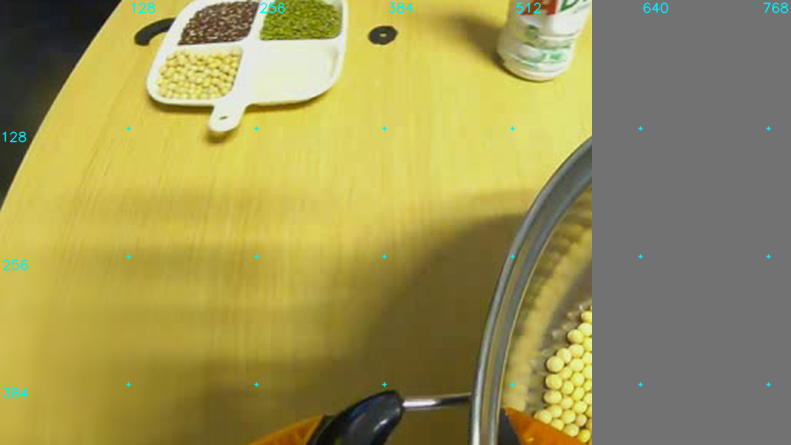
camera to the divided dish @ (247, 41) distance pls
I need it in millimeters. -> 377
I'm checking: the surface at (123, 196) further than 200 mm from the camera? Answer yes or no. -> Yes.
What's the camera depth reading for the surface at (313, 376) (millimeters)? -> 250
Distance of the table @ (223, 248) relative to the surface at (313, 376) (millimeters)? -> 102
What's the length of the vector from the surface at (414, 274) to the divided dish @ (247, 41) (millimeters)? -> 249
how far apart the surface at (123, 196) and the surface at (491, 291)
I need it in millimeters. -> 249
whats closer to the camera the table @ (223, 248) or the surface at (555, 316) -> surface at (555, 316)
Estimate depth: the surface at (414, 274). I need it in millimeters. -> 276
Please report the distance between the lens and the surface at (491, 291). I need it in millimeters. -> 263
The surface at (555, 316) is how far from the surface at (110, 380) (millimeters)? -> 236
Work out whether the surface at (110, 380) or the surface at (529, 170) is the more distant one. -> surface at (529, 170)
